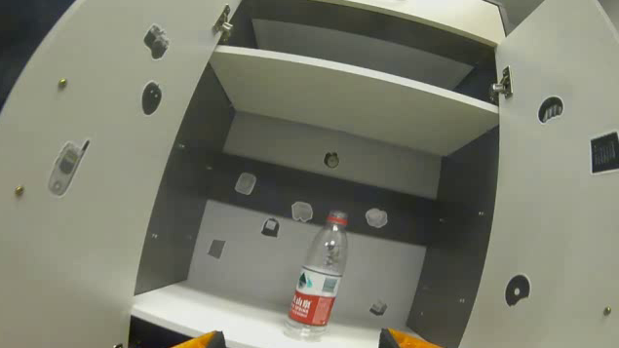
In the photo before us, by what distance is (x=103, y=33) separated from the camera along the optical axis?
7.96 inches

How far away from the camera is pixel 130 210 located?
322 mm

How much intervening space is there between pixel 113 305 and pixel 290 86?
0.47 metres

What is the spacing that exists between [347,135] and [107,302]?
0.57m

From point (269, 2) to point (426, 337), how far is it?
29.87 inches

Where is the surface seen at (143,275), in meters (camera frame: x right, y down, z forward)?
(-0.250, 0.172, 0.400)

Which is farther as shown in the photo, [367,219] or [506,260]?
[367,219]

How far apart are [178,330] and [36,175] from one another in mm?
292

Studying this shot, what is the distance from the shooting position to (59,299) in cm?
20.1

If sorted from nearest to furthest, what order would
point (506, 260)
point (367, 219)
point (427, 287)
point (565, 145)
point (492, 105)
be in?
1. point (565, 145)
2. point (506, 260)
3. point (492, 105)
4. point (427, 287)
5. point (367, 219)

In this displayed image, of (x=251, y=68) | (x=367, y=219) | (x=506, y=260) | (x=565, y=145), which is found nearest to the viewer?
(x=565, y=145)

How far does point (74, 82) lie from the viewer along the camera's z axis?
19.0 centimetres

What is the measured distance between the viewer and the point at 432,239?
611 millimetres

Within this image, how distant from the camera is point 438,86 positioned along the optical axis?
0.65m

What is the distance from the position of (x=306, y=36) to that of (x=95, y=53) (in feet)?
1.55

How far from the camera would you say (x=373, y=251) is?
2.062 feet

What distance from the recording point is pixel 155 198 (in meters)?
0.40

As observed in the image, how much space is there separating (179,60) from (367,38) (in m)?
0.37

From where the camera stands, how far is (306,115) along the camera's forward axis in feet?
2.07

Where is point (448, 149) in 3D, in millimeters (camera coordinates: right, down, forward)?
(296, -60, 614)

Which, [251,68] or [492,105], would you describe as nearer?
[492,105]

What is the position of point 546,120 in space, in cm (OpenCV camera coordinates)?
(29.6, -7.9, 30.2)

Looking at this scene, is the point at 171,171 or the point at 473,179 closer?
the point at 171,171
